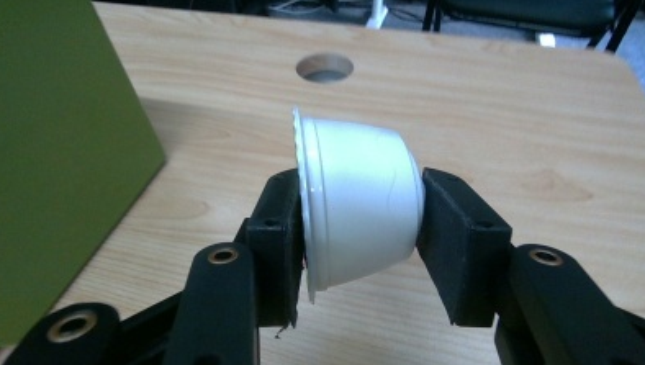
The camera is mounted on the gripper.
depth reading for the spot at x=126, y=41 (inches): 14
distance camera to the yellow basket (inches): No yellow basket in view
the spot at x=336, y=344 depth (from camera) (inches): 6
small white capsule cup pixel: x=357, y=208
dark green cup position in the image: No dark green cup in this image
